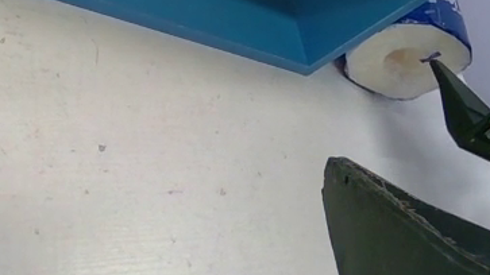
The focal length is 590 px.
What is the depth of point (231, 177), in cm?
40.8
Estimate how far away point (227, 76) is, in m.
0.456
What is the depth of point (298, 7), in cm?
53.3
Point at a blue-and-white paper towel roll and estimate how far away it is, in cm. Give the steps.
Position in the image: (424, 38)
Opposite edges: (365, 87), (463, 22)
Size in the image = sqrt((463 - 365)^2 + (87 - 22)^2) = 118 px
Physical size: about 10.3 cm
Distance = focal length * physical size / size in the image = 590 * 10.3 / 118 = 51.5 cm
